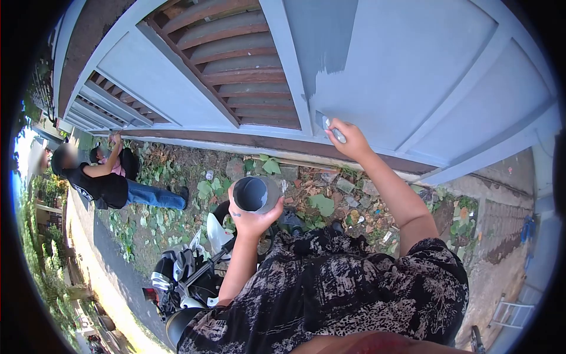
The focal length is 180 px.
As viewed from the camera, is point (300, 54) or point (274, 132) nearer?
point (300, 54)

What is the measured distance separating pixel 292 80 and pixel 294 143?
0.63m

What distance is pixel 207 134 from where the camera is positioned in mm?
1301

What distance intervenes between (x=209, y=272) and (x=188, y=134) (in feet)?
3.84

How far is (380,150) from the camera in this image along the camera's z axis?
2.642 ft

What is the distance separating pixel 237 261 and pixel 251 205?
0.17m

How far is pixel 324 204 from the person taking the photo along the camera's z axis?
1.40 meters

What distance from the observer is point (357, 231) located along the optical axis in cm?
132.8

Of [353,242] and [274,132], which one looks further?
[274,132]

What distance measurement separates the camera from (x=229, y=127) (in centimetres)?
97.5

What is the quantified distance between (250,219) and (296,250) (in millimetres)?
145

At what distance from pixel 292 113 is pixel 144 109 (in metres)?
1.08

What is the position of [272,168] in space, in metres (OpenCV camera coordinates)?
(-0.144, -0.054, 1.385)

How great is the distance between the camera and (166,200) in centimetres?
141.2

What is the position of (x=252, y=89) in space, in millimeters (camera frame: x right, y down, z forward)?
(-153, -342, 651)

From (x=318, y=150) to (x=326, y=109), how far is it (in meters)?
0.55

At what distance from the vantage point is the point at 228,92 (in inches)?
27.45

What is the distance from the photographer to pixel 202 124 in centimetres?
101.2

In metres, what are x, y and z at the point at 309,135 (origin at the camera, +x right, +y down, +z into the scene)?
(0.090, -0.193, 0.867)

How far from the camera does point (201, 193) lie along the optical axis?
1647mm
